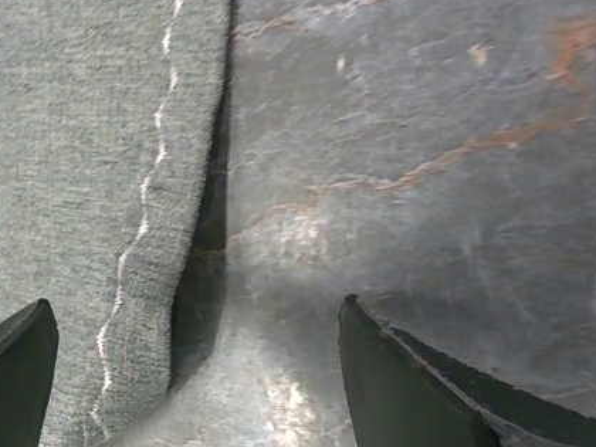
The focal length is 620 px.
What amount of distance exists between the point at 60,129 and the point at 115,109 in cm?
2.5

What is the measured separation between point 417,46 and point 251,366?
96 millimetres

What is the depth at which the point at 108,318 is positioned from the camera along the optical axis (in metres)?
0.193

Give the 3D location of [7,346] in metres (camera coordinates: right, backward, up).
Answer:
(-0.053, -0.105, -0.023)

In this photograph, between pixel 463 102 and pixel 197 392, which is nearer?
pixel 463 102

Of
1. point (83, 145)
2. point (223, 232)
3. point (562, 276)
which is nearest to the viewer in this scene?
point (562, 276)

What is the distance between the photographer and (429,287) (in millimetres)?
156

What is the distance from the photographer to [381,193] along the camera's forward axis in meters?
0.160

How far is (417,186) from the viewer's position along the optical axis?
156 millimetres

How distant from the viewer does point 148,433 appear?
0.190m

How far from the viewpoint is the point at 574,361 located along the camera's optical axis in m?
0.144

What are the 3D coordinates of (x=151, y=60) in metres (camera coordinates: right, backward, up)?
(-0.046, -0.186, 0.050)

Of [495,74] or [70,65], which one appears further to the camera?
[70,65]

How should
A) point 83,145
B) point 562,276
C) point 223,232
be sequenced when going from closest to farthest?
point 562,276
point 223,232
point 83,145

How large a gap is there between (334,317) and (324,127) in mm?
50

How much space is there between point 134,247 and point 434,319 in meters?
0.093

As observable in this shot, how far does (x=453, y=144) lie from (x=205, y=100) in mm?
71

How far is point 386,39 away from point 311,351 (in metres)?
0.083

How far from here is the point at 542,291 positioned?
0.146 m

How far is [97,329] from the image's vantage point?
7.65 inches

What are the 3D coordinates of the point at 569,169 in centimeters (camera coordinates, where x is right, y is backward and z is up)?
(5.8, -14.4, 1.2)

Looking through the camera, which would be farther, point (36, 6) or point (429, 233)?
point (36, 6)

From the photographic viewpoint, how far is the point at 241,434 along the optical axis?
0.579 feet
